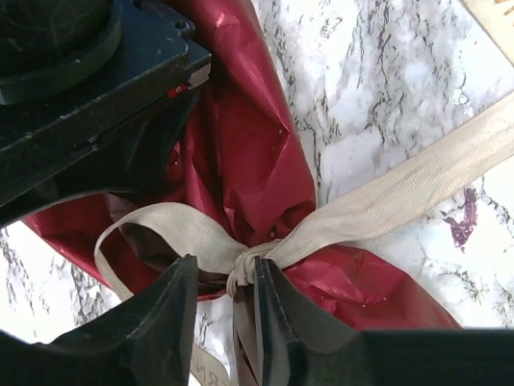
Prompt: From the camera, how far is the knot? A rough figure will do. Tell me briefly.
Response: In camera coordinates, the knot has a depth of 15 cm.

